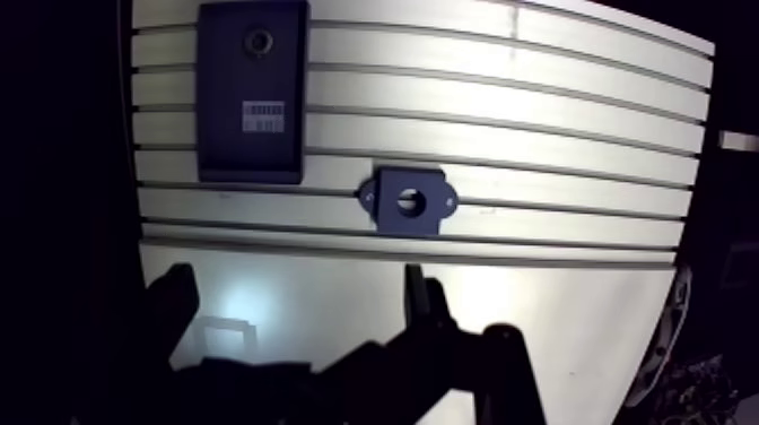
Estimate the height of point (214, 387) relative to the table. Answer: ~429 millimetres
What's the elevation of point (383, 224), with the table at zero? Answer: ~22 millimetres
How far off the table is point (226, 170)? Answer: ~25 millimetres
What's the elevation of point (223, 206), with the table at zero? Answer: ~0 millimetres
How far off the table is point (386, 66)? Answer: ~0 millimetres
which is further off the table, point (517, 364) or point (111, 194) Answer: point (517, 364)
